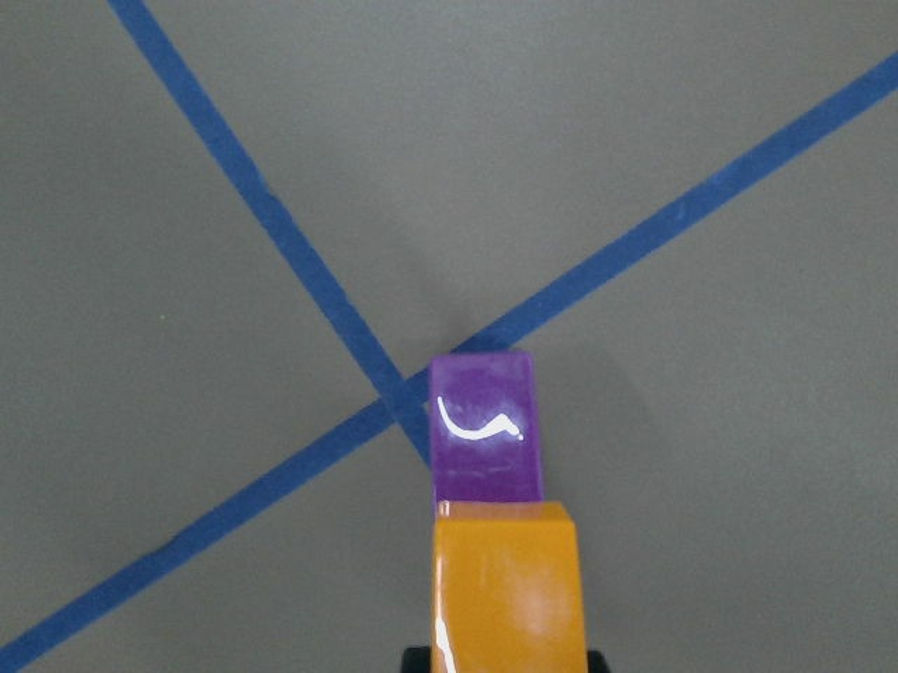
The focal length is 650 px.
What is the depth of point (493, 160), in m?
0.21
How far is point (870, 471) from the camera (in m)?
0.20
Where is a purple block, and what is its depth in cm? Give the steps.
Location: (484, 428)
Edge pixels: (431, 430), (537, 426)
Size in the image = sqrt((537 - 431)^2 + (430 - 426)^2) = 106 px
Physical size ≈ 3.0 cm
Depth = focal length * physical size / size in the image = 650 * 3.0 / 106 = 18.4 cm
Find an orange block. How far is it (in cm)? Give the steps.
Location: (507, 561)
Edge pixels: (432, 587), (580, 587)
Size in the image = 580 - 432 = 148 px
Physical size ≈ 3.2 cm
Depth = focal length * physical size / size in the image = 650 * 3.2 / 148 = 14.1 cm
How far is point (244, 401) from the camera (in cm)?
21.8
